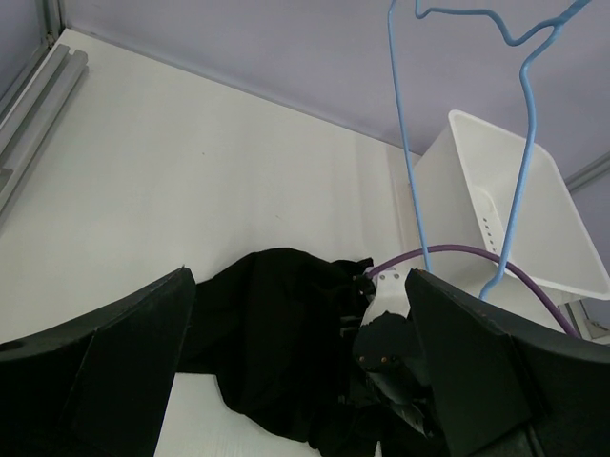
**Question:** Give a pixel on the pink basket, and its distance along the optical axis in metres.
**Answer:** No pink basket in view, so I can't say.

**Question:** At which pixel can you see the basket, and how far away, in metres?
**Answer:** (x=534, y=219), 0.757 m

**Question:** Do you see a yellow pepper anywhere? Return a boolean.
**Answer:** false

